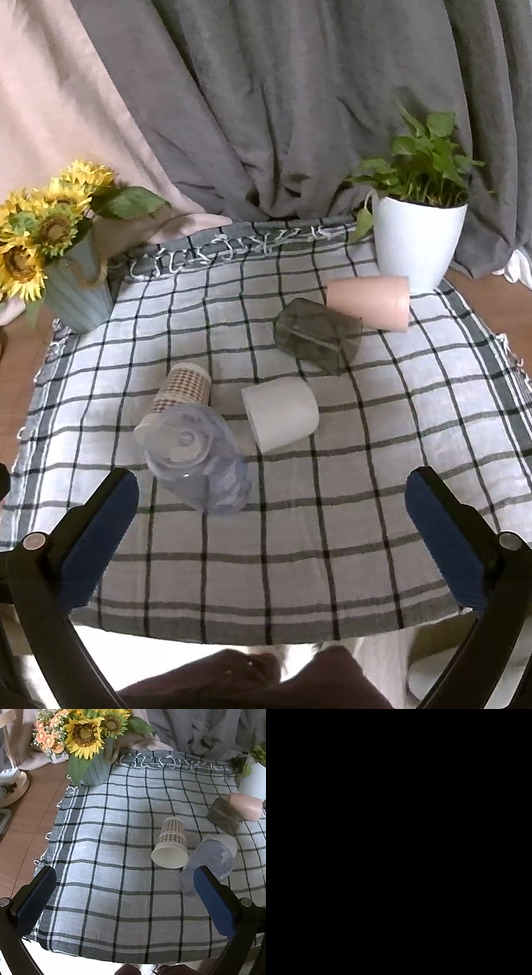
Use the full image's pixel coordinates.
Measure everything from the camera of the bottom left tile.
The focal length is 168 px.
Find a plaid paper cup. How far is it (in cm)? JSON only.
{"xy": [171, 843], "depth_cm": 29.5}
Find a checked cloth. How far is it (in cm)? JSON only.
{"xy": [116, 852], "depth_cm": 35.9}
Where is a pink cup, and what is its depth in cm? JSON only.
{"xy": [246, 806], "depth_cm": 37.9}
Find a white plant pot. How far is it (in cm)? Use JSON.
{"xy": [259, 782], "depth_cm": 39.1}
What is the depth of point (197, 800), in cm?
46.7
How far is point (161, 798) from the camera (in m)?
0.473
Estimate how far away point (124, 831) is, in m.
0.396
